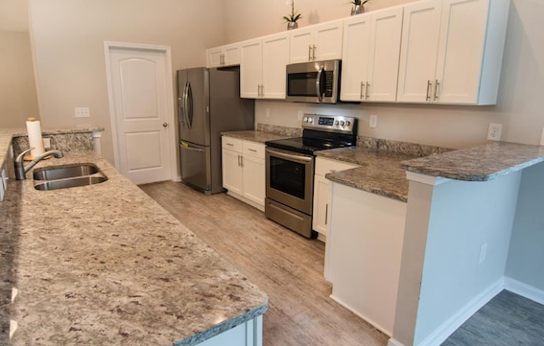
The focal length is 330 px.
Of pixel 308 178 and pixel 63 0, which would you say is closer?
pixel 308 178

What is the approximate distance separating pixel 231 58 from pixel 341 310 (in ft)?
11.6

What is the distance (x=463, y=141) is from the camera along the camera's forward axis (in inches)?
104

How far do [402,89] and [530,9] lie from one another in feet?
3.01

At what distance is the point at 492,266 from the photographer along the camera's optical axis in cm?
243

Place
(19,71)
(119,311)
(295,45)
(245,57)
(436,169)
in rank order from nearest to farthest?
(119,311) < (436,169) < (295,45) < (245,57) < (19,71)

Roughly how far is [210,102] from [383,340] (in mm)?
3361

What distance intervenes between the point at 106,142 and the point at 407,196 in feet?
13.6

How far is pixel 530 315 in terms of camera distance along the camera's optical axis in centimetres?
228

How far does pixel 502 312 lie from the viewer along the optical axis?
2295 mm

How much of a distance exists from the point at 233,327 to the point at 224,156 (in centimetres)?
378

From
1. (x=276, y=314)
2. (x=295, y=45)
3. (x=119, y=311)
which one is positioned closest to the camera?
(x=119, y=311)

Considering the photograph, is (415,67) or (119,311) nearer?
(119,311)

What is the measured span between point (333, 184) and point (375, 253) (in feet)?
1.62

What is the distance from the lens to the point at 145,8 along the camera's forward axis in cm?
453

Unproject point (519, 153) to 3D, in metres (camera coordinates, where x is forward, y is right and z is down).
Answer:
(2.01, 1.47, -0.12)

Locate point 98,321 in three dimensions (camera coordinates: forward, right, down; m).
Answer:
(0.76, -0.40, 0.34)

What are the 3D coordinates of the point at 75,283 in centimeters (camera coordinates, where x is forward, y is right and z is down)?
(91, -54, 30)

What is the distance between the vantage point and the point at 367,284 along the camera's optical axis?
2102 mm

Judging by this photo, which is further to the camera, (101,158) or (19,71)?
(19,71)

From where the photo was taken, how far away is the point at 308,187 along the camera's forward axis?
10.4ft

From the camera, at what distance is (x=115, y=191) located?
1.74 metres

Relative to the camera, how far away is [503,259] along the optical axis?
2.54 metres
